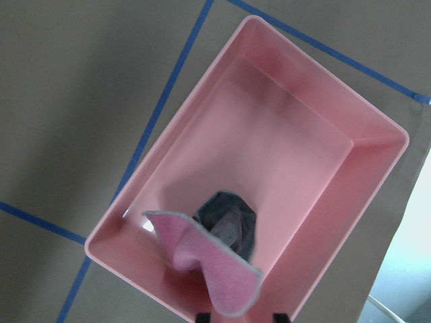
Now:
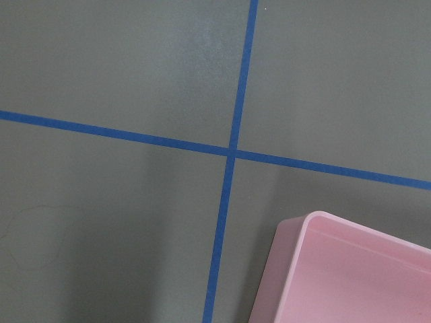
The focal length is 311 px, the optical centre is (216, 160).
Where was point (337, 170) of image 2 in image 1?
[293, 32]
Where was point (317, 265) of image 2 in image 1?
[253, 97]
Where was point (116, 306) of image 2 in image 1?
[94, 81]
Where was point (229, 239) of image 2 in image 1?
[192, 58]
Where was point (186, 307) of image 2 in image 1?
[146, 98]
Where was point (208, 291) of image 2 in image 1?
[165, 91]
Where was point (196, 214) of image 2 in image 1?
[171, 32]
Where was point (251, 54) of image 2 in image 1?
out of view
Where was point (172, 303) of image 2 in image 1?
[136, 91]
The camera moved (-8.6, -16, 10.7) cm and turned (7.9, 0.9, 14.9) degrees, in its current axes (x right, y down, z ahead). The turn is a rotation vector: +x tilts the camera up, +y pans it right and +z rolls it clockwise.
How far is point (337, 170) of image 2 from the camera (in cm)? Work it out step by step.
Match in image 1: (293, 32)
Lens distortion: small
With the camera's turn undone = (293, 32) rotated by (-7.9, -0.9, -14.9) degrees = (256, 66)
Shift in y = 66 − 170 = -104 px
Pixels from centre = 66 − 160 = -94 px
Depth = (focal length × move down − pixels from centre × move ahead) ÷ shift = (311 × (-16) − (-94) × 10.7) ÷ (-104) = (-4976 − (-1005.8)) ÷ (-104) = -3970.2 ÷ (-104) = 38.2 cm
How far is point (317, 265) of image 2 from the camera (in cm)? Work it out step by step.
Match in image 1: (253, 97)
Lens distortion: small
With the camera's turn undone = (253, 97) rotated by (-7.9, -0.9, -14.9) degrees = (236, 134)
Shift in y = 134 − 265 = -131 px
Pixels from centre = 134 − 160 = -26 px
Depth = (focal length × move down − pixels from centre × move ahead) ÷ shift = (311 × (-16) − (-26) × 10.7) ÷ (-131) = (-4976 − (-278.2)) ÷ (-131) = -4697.8 ÷ (-131) = 35.9 cm
